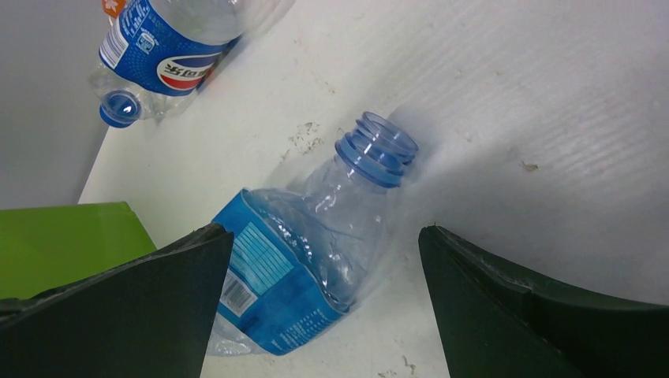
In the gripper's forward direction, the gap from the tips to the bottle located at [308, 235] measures 0.7 in.
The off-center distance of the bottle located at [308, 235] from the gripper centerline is 0.4 in left.
